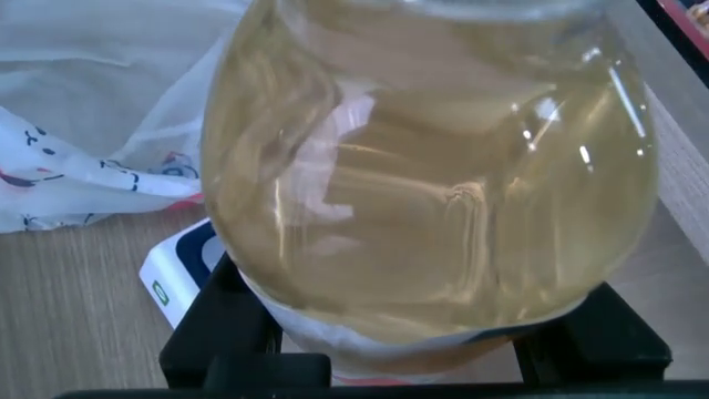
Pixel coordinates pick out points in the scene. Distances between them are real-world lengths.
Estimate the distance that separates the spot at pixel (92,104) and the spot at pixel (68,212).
roughly 14.2 centimeters
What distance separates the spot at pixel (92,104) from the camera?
roughly 39.7 centimeters
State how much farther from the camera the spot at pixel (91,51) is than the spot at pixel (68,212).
roughly 7.6 centimeters
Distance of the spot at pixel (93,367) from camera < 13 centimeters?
no
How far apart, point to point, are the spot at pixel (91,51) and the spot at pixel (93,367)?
roughly 32.9 centimeters
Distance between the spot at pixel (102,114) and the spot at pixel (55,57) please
roughly 7.9 centimeters
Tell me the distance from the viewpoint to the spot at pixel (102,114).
roughly 39.8 centimeters
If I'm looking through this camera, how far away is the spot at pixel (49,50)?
roughly 38.7 centimeters
